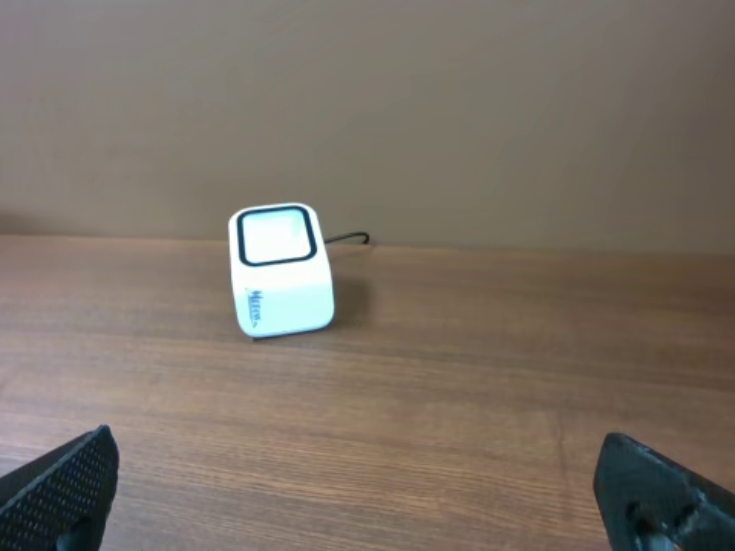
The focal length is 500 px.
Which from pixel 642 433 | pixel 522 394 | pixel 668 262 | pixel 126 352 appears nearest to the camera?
pixel 642 433

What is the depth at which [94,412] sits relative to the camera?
373 mm

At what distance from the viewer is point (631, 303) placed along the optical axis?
491 mm

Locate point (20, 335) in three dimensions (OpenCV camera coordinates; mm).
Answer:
(-339, 59, 474)

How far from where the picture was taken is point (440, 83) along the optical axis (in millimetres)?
537

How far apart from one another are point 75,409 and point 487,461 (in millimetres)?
309

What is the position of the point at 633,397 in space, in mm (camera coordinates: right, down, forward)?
(198, 91, 372)

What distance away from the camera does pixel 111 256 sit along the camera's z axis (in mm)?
638

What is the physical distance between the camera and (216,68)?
0.567 m

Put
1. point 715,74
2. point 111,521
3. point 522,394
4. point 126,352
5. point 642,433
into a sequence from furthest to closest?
point 715,74
point 126,352
point 522,394
point 642,433
point 111,521

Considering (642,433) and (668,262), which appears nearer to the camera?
(642,433)

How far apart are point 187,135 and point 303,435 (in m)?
0.429

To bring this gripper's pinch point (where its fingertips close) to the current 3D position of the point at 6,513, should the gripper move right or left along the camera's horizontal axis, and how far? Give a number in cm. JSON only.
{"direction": "left", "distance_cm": 4.6}

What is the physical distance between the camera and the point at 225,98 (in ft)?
1.909

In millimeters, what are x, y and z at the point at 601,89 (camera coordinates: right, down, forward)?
(241, -192, 515)

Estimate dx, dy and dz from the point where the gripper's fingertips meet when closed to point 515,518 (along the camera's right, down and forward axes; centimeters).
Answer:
(8.7, 10.4, 19.0)

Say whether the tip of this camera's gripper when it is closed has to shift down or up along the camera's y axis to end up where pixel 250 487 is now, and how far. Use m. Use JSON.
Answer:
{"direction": "down", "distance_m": 0.098}

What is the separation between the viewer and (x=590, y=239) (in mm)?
593

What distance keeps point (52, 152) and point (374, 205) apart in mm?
441

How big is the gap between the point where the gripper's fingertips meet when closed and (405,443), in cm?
25.7

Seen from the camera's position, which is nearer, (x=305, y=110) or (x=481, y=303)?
(x=481, y=303)

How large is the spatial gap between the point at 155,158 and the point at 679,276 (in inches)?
24.99

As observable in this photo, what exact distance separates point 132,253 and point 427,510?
51.7 cm

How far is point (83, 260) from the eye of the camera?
627 mm

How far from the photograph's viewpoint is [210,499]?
0.301m

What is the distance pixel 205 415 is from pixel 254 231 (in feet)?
0.609
